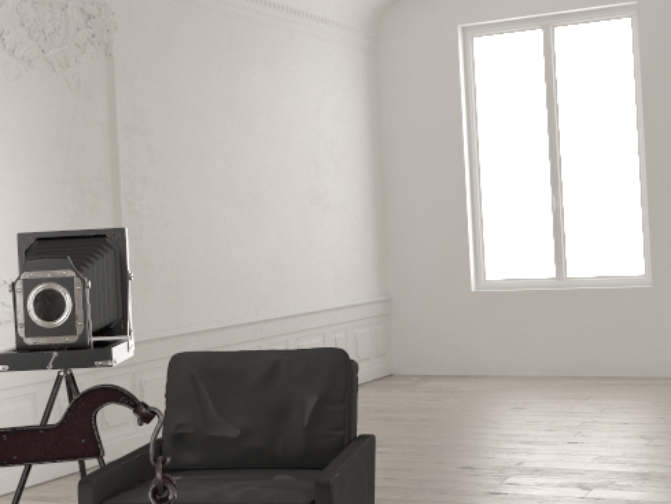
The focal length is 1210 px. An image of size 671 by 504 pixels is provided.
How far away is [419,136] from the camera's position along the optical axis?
12182 mm

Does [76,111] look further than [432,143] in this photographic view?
No

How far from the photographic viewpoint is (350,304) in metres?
11.5

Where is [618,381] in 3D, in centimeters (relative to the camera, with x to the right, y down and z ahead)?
(254, 116, 1106)

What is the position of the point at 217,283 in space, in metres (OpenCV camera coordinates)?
(-0.92, 0.25, 9.44)

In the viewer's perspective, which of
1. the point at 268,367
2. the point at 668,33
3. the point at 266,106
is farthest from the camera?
the point at 668,33

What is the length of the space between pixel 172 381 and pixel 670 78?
7.27m

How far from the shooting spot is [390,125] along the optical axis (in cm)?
1232

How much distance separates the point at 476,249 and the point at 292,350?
23.4 ft

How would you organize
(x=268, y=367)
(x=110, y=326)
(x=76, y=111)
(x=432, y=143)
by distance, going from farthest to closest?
1. (x=432, y=143)
2. (x=76, y=111)
3. (x=110, y=326)
4. (x=268, y=367)

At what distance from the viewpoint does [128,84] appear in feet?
27.8

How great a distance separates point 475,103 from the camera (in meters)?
12.1

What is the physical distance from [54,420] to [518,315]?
550 centimetres

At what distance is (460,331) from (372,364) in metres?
0.93

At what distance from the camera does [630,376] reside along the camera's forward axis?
11.3m

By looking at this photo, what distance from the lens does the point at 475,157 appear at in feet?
39.6

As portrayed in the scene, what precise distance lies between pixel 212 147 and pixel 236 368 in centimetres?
448

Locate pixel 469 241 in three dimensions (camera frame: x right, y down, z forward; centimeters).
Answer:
(132, -11, 1202)

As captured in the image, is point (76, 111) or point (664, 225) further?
point (664, 225)

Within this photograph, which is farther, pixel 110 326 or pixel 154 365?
pixel 154 365

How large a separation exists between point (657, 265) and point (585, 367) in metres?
1.18

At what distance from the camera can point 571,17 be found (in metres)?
11.6

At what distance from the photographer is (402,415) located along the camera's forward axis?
9.59 meters
